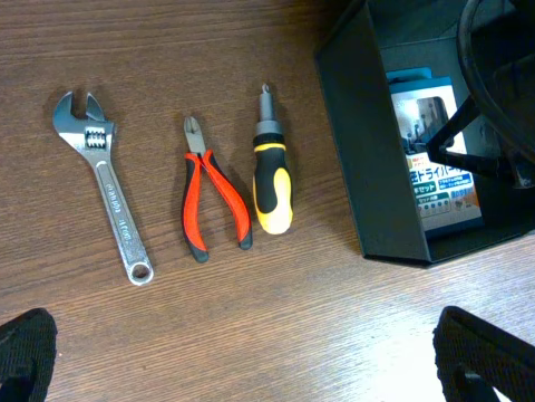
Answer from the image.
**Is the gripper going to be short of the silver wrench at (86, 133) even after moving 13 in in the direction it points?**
No

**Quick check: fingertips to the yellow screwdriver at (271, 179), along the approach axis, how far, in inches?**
Roughly 7.0 in

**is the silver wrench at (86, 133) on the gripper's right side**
No

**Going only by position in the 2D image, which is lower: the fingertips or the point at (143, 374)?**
The point at (143, 374)

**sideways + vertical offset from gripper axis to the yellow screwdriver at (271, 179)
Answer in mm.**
Right: 13 mm / down: 31 mm

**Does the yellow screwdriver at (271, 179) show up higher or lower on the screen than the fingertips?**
Higher

